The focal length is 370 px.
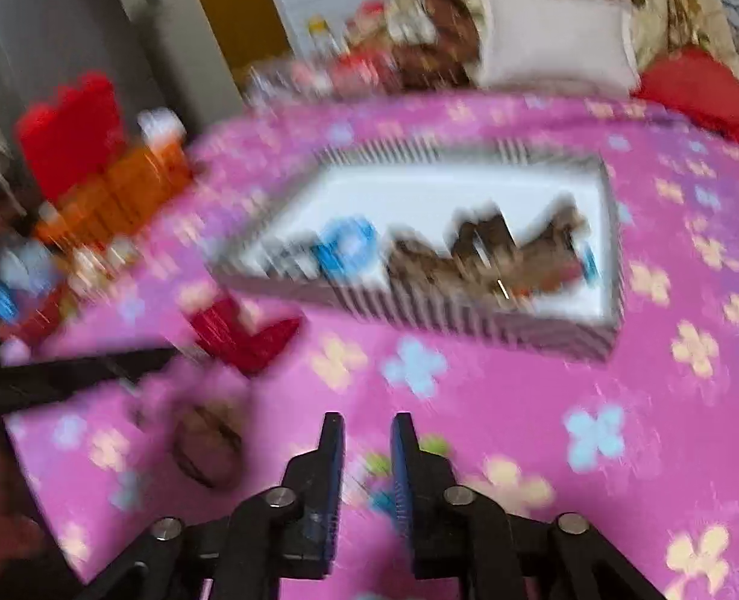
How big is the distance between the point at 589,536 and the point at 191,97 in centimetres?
193.0

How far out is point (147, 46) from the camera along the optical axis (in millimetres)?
1228

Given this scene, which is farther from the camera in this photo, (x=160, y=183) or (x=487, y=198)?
(x=160, y=183)

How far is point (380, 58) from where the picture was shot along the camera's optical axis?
850 millimetres

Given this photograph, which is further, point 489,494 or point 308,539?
point 489,494

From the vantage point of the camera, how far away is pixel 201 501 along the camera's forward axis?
0.187 m

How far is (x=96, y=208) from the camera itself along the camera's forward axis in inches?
17.96

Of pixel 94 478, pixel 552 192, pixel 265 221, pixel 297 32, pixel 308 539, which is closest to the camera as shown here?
pixel 308 539

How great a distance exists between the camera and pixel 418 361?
0.743 ft

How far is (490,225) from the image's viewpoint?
0.260 metres

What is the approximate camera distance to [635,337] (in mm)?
193

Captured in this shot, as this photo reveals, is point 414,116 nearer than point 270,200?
No

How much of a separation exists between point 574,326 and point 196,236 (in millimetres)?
451

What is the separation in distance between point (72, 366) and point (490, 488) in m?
0.187

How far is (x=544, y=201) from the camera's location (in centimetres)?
31.2

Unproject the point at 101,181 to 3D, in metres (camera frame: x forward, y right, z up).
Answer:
(0.478, -0.440, 0.209)

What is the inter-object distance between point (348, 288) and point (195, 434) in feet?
0.479

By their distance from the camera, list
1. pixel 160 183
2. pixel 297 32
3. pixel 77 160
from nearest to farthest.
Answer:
pixel 77 160 → pixel 160 183 → pixel 297 32

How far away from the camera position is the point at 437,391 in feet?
0.682

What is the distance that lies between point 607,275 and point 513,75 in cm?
73.5

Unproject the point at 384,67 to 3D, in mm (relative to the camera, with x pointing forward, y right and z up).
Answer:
(840, 43, 613)

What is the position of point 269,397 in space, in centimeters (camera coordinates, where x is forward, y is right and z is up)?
(23.5, -6.6, -6.4)

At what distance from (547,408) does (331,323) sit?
0.525 feet
